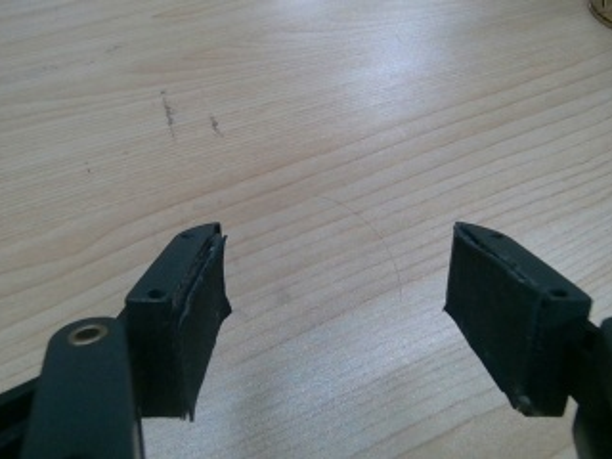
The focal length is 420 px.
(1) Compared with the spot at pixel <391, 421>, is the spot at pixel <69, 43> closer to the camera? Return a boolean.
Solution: False
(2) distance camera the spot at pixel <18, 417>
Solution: Approximately 6.1 cm.
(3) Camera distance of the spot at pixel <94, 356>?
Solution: Approximately 6.2 cm.
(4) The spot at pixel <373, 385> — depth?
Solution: Approximately 13.5 cm.
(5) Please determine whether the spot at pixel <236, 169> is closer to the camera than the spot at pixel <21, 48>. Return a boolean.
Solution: True
